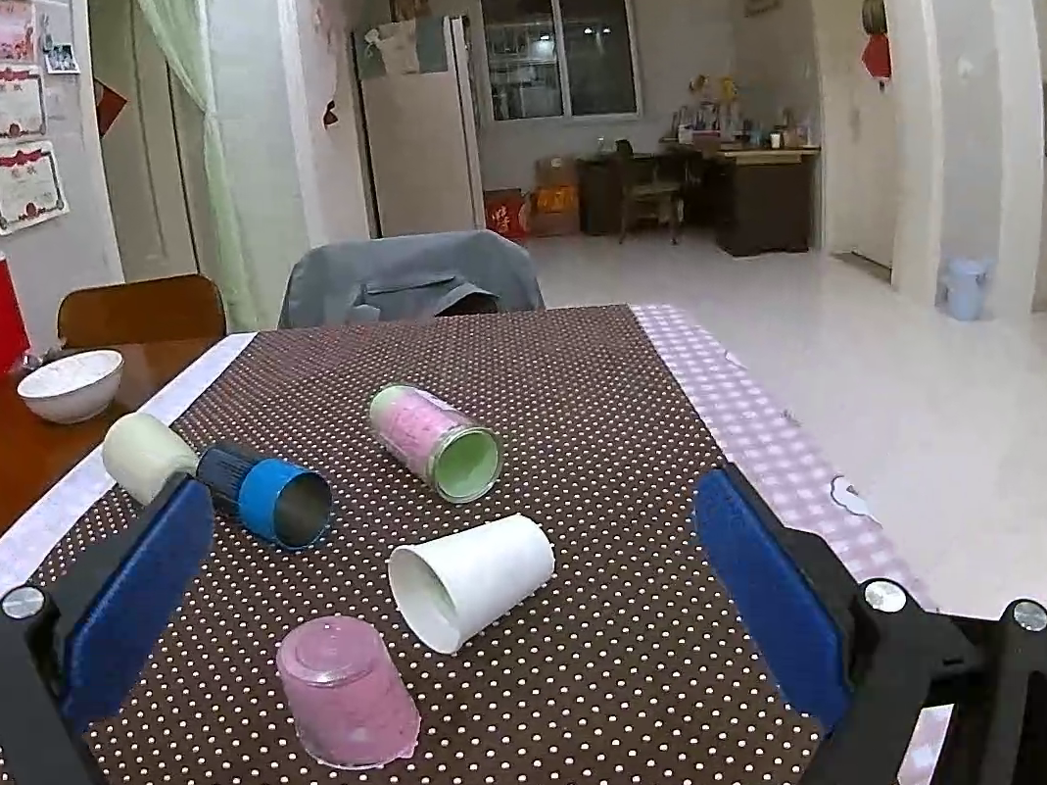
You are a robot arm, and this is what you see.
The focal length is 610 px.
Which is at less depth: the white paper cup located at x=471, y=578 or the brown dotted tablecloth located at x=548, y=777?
The brown dotted tablecloth

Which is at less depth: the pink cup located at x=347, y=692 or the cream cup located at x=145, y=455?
The pink cup

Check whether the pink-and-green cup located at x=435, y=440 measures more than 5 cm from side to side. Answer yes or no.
Yes

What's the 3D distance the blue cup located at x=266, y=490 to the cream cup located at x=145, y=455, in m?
0.142 m

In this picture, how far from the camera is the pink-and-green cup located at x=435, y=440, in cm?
48.0 cm

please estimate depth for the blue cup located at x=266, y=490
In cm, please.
43.0 cm

